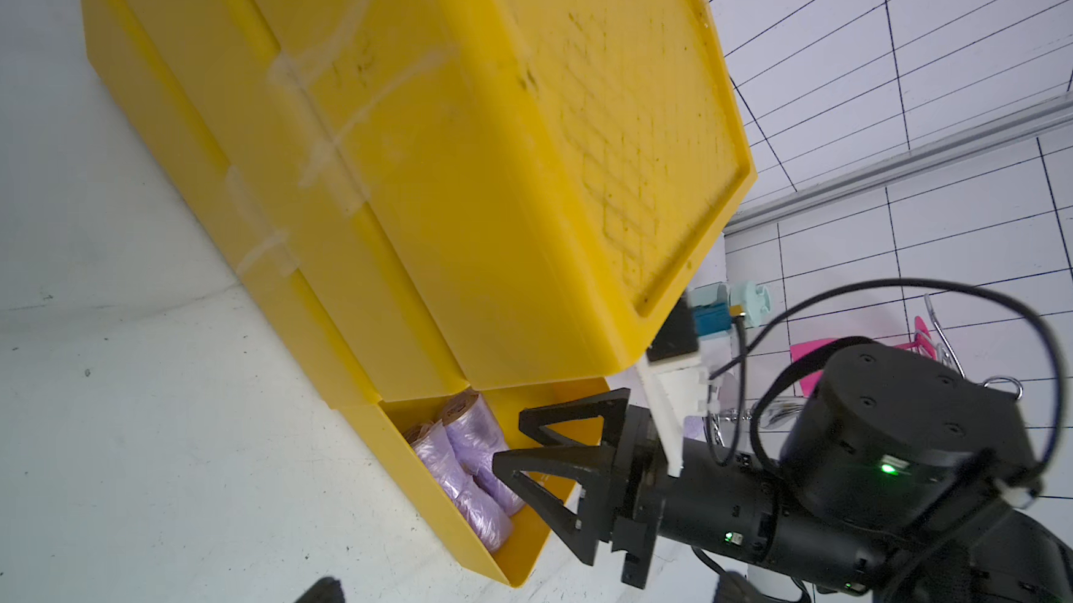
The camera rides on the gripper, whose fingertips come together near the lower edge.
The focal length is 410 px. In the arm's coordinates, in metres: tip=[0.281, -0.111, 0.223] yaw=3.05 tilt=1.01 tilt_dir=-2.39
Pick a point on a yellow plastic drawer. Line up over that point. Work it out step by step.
Yellow plastic drawer: pixel (529, 118)
Going straight down, the gripper lands at: (255, 509)
Gap right in the picture ~ -0.012 m, after correcting for the viewing angle (in raw pixels, the point is right of the landing spot)
Gap up in the picture ~ 0.101 m
Picture right, in the arm's axes = (cos(yaw), sin(yaw)) = (cos(3.05), sin(3.05)) = (-0.996, 0.091)
Picture up, in the arm's axes = (-sin(yaw), cos(yaw)) = (-0.091, -0.996)
Move = gap right * picture right + gap up * picture up = -0.012 * (-0.996, 0.091) + 0.101 * (-0.091, -0.996) = (0.003, -0.102) m
New position = tip + move = (0.281, -0.111) + (0.003, -0.102) = (0.284, -0.213) m
Length of the move = sqrt(0.003**2 + (-0.102)**2) = 0.102 m
Lined up before the move (within 0.02 m)? 0.102 >= 0.02, so no
